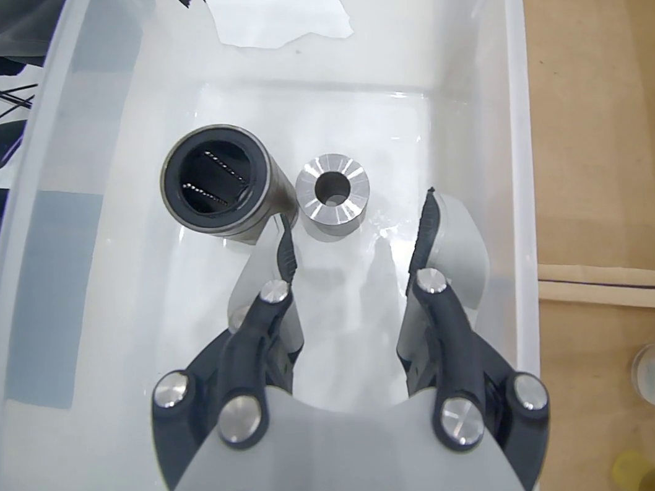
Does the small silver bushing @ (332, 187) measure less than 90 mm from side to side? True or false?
true
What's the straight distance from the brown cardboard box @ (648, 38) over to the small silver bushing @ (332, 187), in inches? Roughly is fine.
12 in
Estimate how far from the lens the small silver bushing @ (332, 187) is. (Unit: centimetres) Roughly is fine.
16 cm
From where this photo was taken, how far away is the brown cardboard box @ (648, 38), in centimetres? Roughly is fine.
23 cm
